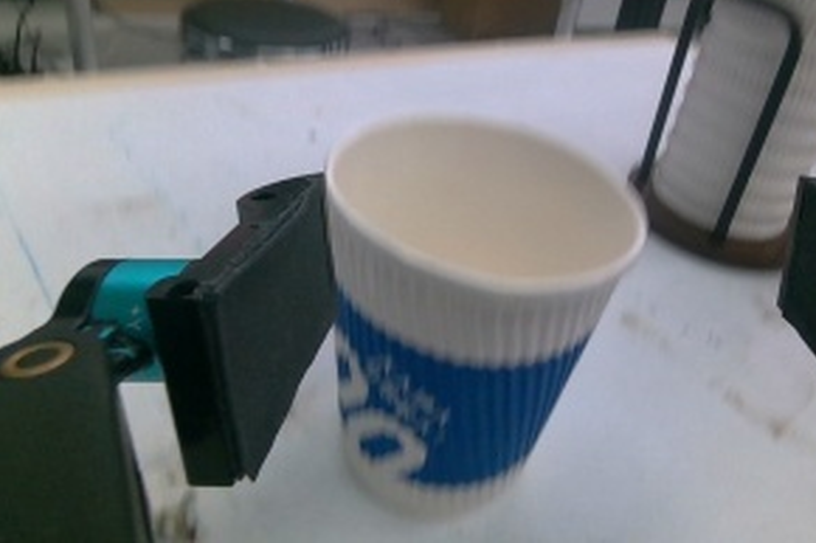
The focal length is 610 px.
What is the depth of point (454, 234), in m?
0.18
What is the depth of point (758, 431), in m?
0.22
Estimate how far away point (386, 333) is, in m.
0.13
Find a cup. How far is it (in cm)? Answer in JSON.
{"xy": [476, 319], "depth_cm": 12.3}
